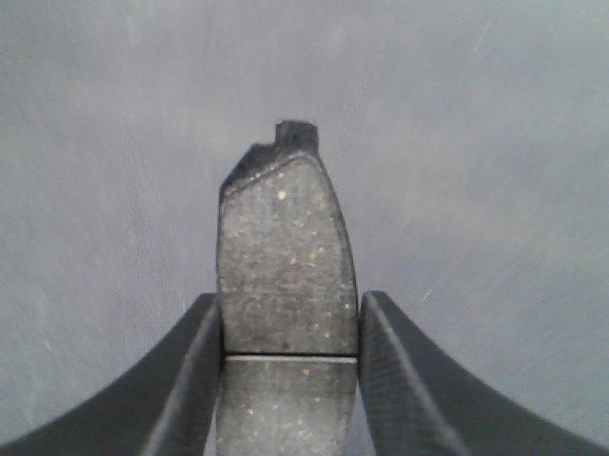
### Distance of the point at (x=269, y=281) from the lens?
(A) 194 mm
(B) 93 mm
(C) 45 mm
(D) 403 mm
B

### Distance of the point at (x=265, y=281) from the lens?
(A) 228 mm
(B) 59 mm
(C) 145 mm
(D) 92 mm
D

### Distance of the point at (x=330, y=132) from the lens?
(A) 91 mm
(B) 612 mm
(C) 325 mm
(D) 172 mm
C

